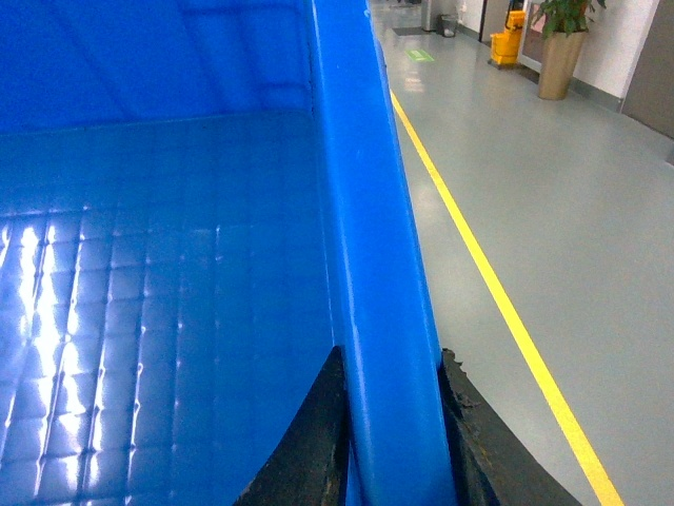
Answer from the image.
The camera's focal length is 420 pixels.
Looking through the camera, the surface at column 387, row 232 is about 0.083 m away.
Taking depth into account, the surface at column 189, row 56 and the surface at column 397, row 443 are 0.246 m apart.
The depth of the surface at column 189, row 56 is 0.241 m.
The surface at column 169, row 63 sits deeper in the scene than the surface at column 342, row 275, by 0.163 m.
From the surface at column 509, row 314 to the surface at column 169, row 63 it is 1.482 m.
